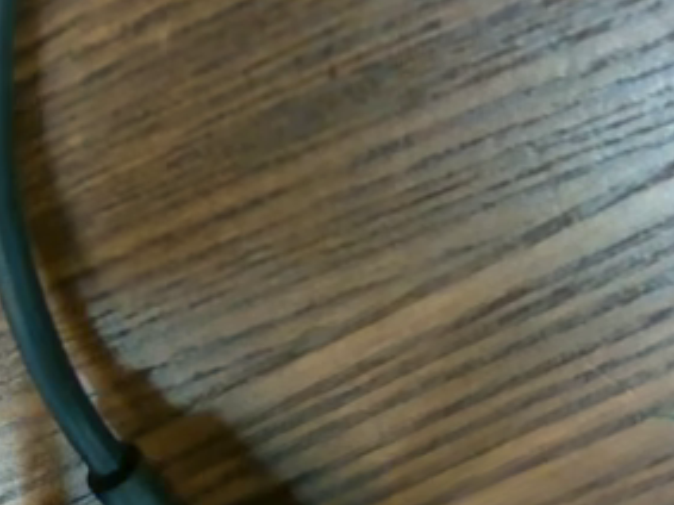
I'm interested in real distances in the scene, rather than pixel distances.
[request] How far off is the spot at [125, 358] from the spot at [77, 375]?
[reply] Approximately 0.2 inches.
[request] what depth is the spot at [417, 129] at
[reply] Around 2.9 inches.
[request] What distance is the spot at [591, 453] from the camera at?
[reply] 4.0 inches or so.
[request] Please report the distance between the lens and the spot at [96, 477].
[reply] Roughly 3.3 inches from the viewpoint.
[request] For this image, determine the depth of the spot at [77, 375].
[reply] Depth: 3.1 inches.
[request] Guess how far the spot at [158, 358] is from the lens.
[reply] Roughly 3.2 inches.
